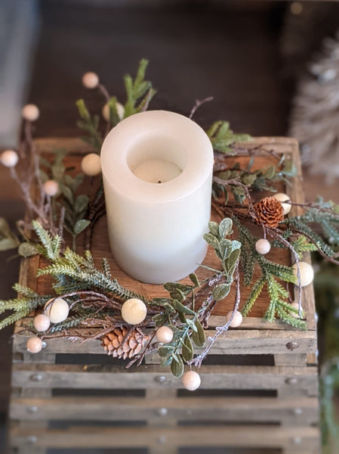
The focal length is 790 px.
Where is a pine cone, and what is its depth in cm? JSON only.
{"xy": [124, 342], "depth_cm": 53.8}
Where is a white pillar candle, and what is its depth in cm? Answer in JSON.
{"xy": [155, 204], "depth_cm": 51.1}
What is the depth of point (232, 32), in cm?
96.5
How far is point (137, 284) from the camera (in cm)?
58.3
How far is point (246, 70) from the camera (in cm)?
94.7
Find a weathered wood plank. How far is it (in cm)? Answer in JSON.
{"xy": [166, 408], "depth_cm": 68.6}
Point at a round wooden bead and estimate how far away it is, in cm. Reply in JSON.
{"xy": [134, 311], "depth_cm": 52.9}
